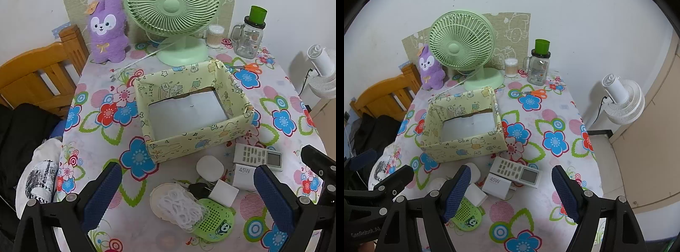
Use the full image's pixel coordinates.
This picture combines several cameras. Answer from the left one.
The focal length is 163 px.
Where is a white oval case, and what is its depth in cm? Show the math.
Pixel: (209, 168)
Edges: (201, 177), (218, 159)
Apparent size = √((218 − 201)² + (177 − 159)²) = 25 px
Physical size ≈ 4.8 cm
Depth = focal length × physical size ÷ apparent size = 163 × 4.8 ÷ 25 = 31.3 cm
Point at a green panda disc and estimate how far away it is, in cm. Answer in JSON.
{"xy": [211, 218], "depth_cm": 26.2}
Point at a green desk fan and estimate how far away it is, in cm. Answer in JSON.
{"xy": [175, 7], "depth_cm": 27.9}
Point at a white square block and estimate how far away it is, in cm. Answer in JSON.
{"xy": [223, 193], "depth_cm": 27.0}
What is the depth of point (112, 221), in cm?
24.8
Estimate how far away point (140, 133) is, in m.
0.356
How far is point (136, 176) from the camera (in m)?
0.305
